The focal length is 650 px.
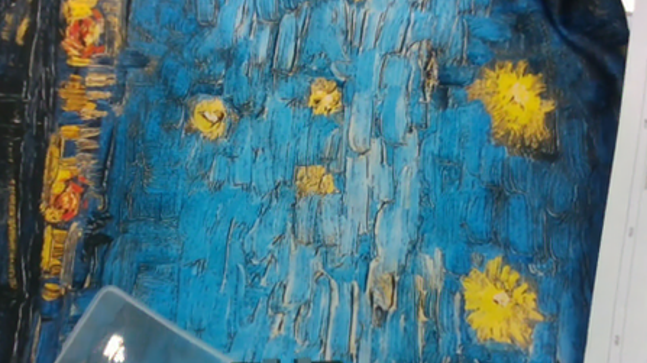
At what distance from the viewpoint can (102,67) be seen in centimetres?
39.3

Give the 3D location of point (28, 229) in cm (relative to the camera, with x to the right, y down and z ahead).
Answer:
(-16.7, 2.7, 36.6)

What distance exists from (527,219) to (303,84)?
0.156m

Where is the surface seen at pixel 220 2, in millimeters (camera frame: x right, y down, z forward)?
(-64, -112, 407)

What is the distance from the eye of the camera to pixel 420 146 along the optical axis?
0.396m

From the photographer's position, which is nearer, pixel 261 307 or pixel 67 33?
pixel 261 307

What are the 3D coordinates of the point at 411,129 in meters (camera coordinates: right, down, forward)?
(0.053, -0.031, 0.398)

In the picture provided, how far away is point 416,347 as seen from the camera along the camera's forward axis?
1.192ft

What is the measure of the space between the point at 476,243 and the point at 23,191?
10.37 inches

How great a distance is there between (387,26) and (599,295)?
0.662 feet

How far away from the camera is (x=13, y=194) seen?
0.370 m

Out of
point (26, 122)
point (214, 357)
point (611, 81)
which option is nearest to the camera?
point (214, 357)

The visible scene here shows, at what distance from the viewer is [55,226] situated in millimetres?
368

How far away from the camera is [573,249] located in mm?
387

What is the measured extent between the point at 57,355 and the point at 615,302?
0.310 m

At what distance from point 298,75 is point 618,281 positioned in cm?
21.9

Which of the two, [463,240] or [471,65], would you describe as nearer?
[463,240]

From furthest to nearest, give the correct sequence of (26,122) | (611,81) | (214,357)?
(611,81), (26,122), (214,357)

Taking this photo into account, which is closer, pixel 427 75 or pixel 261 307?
pixel 261 307

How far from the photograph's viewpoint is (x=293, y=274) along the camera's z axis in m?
0.372

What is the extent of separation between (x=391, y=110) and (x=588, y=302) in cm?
15.8

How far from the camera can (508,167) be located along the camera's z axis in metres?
0.397

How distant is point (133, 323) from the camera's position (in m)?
0.358
